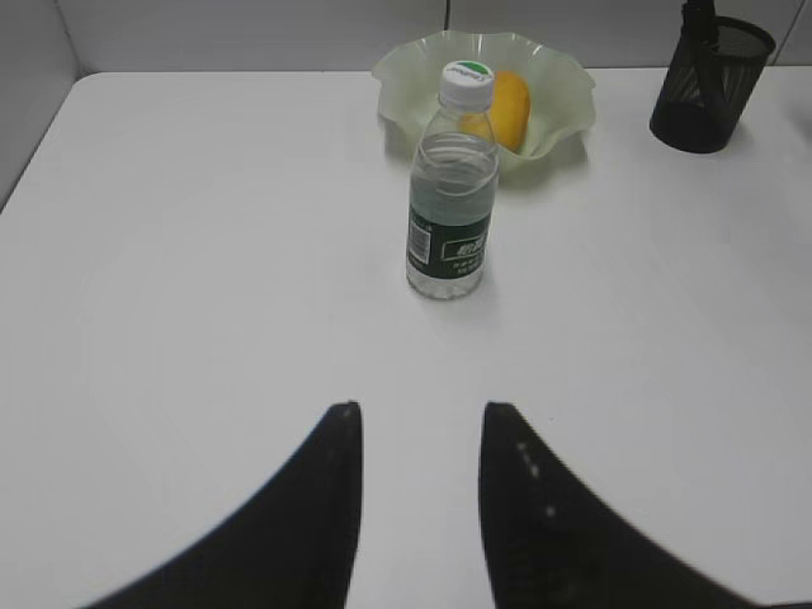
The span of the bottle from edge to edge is 0.056 m.
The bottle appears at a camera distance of 0.401 m.
